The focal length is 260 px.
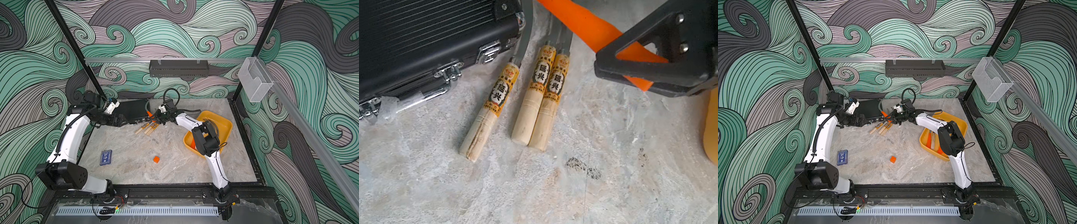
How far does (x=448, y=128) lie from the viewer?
318 millimetres

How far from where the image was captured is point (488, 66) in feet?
1.15

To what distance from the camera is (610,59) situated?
23.4 cm

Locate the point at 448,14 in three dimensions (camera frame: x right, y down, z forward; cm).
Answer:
(-9.5, -9.3, 28.0)

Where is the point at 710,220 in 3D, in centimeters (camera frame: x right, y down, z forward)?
(27.6, 16.6, 43.4)

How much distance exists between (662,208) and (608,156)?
0.390ft

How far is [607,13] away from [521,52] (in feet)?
0.52

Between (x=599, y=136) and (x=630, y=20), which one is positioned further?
(x=630, y=20)

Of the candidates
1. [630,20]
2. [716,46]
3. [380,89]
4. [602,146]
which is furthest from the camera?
[630,20]

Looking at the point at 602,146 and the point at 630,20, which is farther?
the point at 630,20

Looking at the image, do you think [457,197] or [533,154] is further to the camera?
[533,154]

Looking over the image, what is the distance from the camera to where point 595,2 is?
429mm

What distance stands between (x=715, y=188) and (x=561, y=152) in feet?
0.92

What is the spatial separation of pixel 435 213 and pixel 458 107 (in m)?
0.13

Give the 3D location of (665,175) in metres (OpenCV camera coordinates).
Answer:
(0.194, 0.094, 0.419)

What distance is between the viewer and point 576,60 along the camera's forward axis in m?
0.40

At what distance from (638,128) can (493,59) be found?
24.1 cm

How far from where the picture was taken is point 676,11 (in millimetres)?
219

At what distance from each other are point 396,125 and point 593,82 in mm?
275

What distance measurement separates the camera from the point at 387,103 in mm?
273

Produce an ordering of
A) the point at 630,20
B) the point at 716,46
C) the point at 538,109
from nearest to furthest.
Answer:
the point at 716,46, the point at 538,109, the point at 630,20

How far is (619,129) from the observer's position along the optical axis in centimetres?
40.5

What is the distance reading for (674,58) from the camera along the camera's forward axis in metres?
0.23
